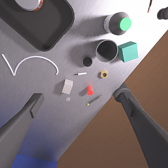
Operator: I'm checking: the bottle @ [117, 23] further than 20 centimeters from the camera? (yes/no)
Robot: Yes.
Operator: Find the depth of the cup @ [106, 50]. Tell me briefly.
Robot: Approximately 43.7 centimeters.
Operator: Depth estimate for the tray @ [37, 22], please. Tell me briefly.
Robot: Its depth is about 38.9 centimeters.
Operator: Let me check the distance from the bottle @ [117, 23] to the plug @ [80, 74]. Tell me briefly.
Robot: ~25.4 centimeters
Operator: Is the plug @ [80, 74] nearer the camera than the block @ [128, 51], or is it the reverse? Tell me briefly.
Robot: The block.
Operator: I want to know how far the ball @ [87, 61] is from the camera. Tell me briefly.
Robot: It's roughly 43.1 centimeters from the lens.
